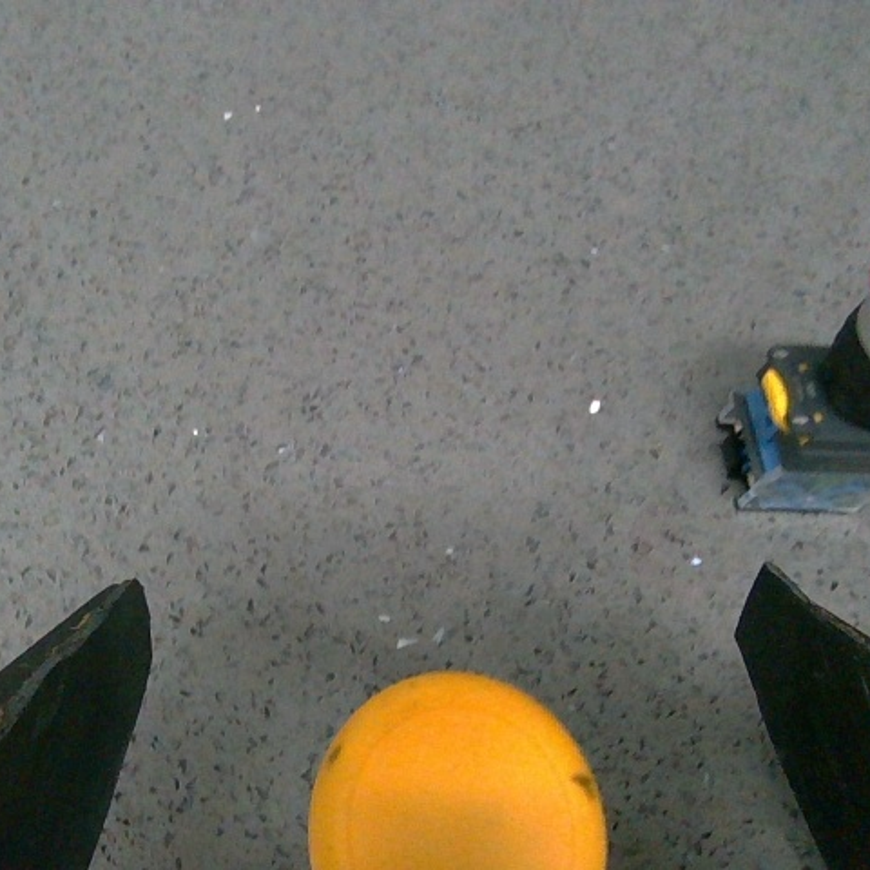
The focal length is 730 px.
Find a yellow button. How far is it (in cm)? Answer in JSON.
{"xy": [450, 774], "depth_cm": 9.0}
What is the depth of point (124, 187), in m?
0.250
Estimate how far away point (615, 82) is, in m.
0.285
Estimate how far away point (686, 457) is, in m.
0.200
